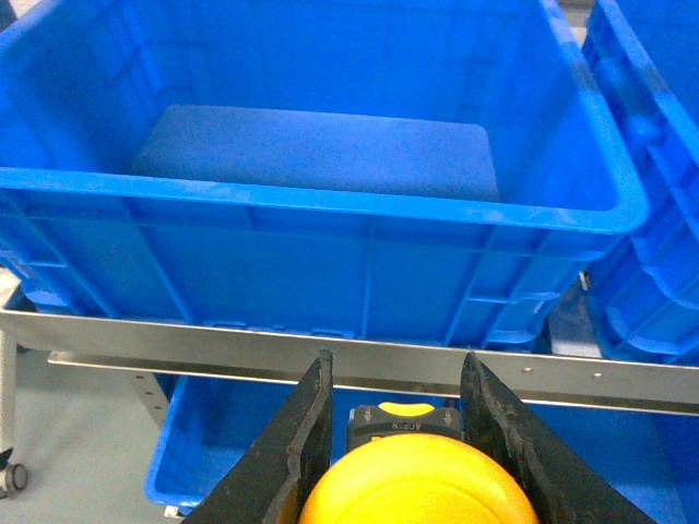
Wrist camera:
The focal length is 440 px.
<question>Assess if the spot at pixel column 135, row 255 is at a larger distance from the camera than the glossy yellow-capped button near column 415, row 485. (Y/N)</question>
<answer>Y</answer>
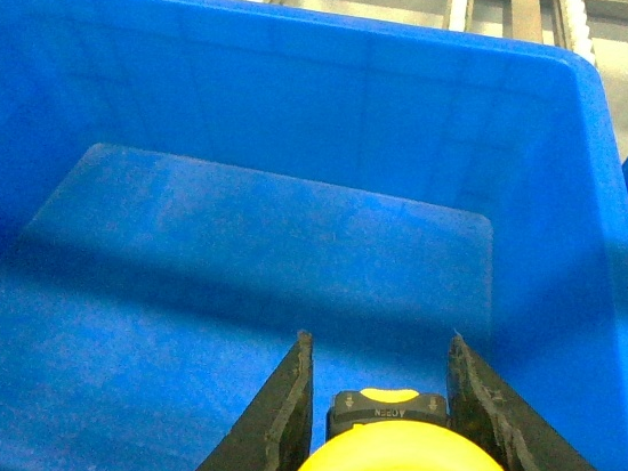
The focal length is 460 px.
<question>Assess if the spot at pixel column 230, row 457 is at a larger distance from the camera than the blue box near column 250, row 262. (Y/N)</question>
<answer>N</answer>
